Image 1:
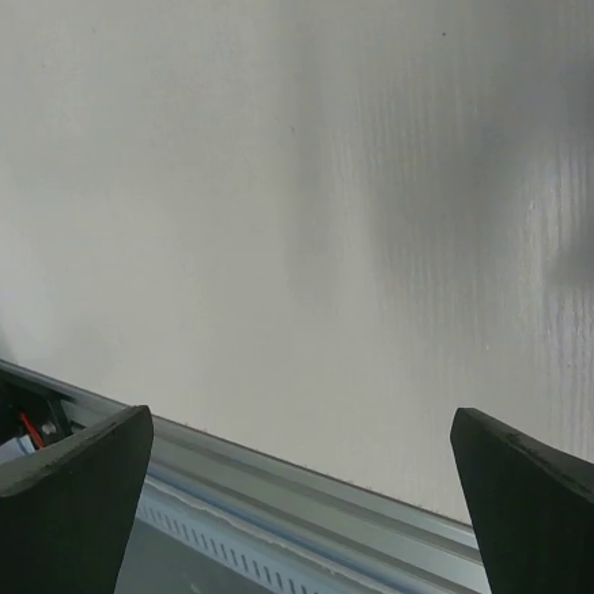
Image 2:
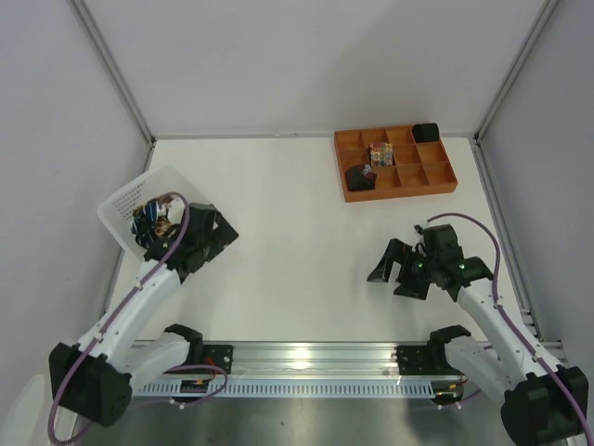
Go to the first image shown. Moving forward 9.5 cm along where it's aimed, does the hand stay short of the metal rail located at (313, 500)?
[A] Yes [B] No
B
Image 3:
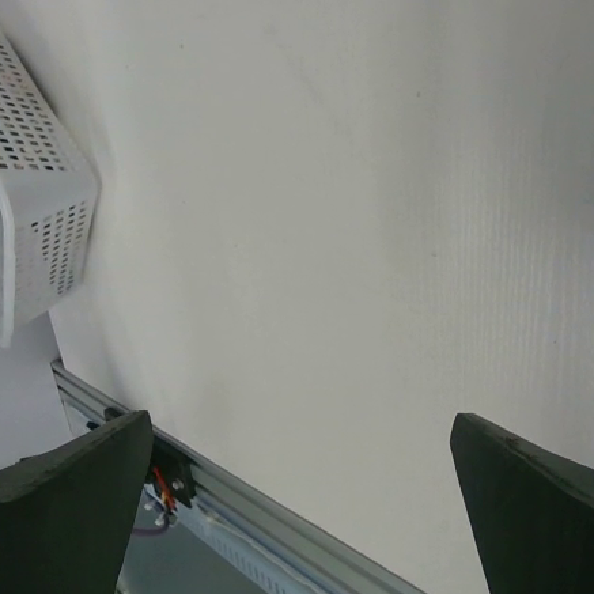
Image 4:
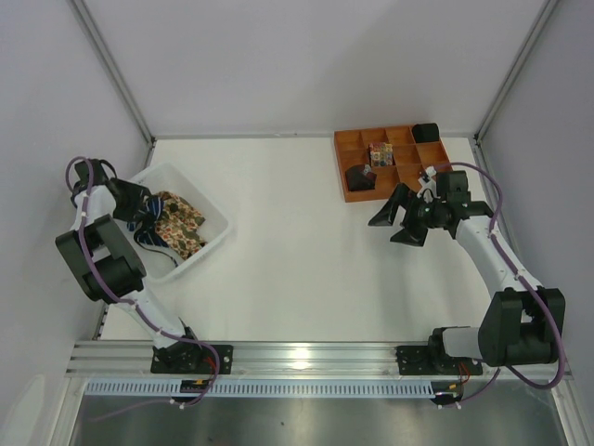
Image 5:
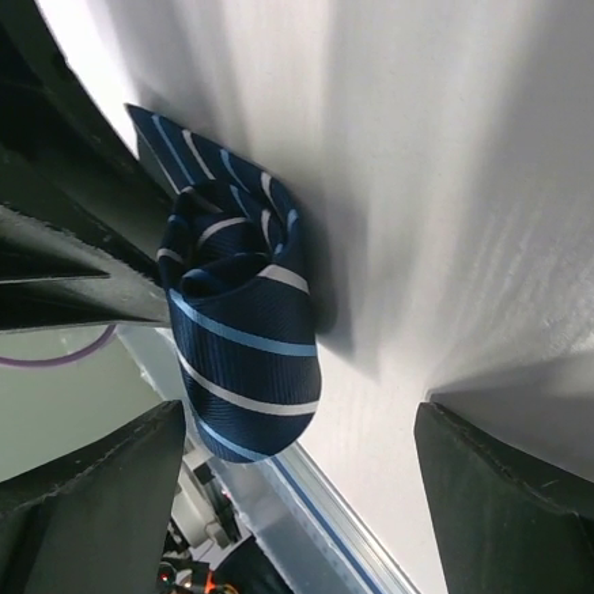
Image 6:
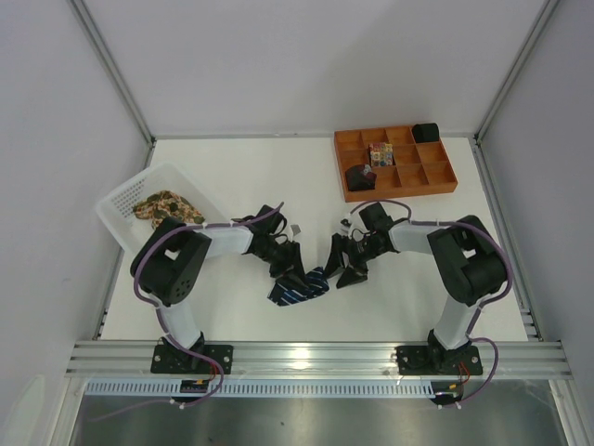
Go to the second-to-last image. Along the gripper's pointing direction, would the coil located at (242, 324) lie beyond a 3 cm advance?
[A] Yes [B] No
B
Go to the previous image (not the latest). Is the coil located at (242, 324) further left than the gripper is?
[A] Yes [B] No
A
